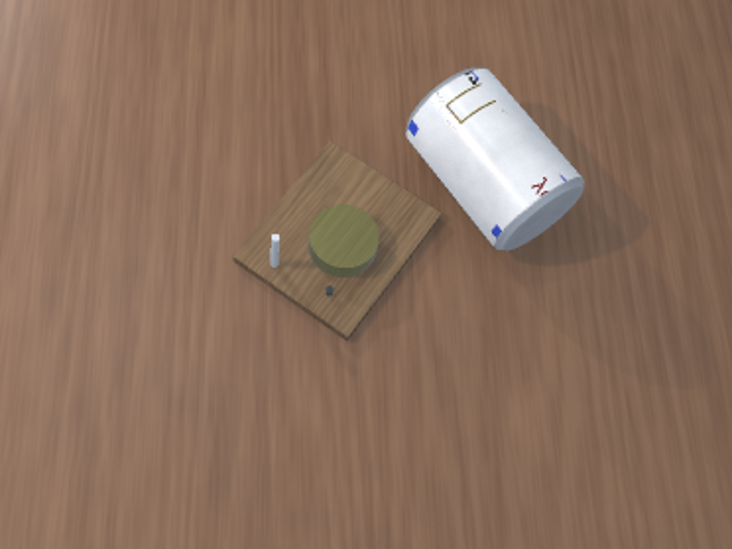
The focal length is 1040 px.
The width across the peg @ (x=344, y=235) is 5 centimeters.
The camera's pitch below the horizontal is 67 degrees.
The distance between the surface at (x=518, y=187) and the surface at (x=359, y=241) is 11 centimeters.
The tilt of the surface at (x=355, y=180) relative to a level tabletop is 0 degrees.
